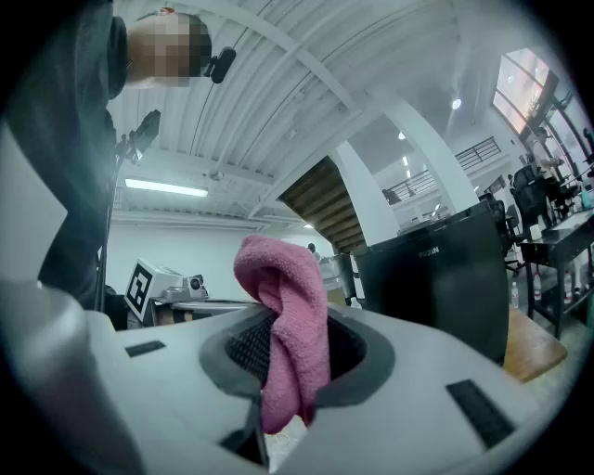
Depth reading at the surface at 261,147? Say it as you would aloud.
One hundred seventy-eight centimetres
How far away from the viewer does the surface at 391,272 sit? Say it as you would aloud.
Thirty-four centimetres
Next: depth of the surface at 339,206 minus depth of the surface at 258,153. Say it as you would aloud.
Eighty-four centimetres
